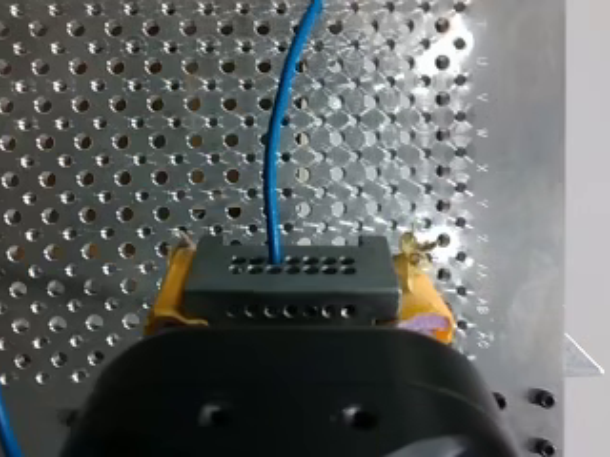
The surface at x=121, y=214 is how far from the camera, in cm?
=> 31.5 cm
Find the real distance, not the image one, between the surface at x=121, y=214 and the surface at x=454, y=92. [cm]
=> 19.9 cm
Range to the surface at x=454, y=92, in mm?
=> 324 mm
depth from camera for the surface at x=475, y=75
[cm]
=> 32.5 cm
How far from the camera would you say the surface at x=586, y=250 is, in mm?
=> 342 mm
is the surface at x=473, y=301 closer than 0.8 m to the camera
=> yes
